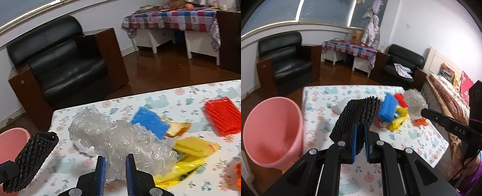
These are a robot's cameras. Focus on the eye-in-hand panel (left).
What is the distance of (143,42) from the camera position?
2.196m

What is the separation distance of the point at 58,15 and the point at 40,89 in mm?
1005

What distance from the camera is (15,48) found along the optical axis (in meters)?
1.392

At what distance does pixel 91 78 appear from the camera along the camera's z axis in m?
1.306

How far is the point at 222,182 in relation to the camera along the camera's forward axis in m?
0.191

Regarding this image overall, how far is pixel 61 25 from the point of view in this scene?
1585 millimetres

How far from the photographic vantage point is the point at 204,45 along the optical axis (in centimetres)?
148.5

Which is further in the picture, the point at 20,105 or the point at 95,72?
the point at 20,105

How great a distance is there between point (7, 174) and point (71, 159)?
17.7 centimetres

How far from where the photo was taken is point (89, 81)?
1306 mm

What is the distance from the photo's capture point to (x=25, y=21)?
1.451 m

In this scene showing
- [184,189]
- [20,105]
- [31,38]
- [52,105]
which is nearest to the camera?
[184,189]

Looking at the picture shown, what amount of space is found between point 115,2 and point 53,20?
2.842ft

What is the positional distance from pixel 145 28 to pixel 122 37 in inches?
16.04

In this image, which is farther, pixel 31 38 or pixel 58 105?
pixel 31 38

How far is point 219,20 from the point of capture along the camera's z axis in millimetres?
1119

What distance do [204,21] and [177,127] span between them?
1.412 metres

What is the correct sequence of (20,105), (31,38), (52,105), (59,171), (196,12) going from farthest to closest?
(20,105) → (31,38) → (196,12) → (52,105) → (59,171)

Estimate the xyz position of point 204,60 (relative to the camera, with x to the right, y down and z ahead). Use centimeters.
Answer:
(89.0, -41.1, 160.9)

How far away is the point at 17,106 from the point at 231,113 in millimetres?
2038

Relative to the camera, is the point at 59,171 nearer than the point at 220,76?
Yes

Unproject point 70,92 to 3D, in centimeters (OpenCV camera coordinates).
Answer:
(-37.6, -5.0, 124.0)

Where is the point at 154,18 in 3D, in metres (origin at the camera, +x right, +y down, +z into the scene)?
(0.387, -0.912, 1.758)
